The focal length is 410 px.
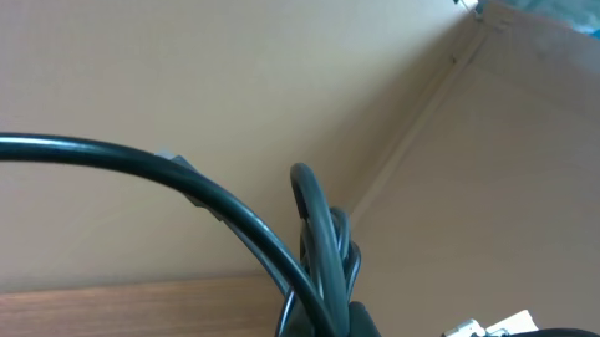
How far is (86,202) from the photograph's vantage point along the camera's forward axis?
23.30 inches

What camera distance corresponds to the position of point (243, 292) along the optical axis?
84.4cm

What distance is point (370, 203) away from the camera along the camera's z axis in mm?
1004

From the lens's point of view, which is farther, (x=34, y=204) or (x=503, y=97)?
(x=503, y=97)

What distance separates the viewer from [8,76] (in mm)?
454

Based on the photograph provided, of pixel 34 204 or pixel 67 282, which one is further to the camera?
pixel 67 282

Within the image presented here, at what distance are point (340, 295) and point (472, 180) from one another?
842 millimetres

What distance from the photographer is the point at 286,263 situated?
0.082 meters

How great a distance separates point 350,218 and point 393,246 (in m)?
0.141

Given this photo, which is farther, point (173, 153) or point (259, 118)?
point (259, 118)

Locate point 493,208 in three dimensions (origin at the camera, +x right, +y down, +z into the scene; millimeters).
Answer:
(403, 83, 804)

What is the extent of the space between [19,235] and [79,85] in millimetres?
227

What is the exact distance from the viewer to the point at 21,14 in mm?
431

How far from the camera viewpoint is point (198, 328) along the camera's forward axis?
69.8cm

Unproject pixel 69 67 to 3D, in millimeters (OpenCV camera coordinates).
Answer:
(-261, -114, 482)

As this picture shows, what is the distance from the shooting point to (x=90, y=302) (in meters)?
0.634

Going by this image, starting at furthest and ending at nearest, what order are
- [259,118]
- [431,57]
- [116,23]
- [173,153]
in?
[431,57] > [259,118] > [173,153] > [116,23]

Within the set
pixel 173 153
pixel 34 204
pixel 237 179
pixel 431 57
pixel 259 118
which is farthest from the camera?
pixel 431 57

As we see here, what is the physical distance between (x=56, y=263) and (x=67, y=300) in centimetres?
5.8

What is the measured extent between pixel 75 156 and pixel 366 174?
3.078 ft

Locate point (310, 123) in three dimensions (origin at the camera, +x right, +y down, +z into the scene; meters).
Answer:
(0.022, -0.084, 0.766)

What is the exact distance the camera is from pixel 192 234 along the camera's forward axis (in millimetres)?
752

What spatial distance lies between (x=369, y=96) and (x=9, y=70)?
0.583 metres
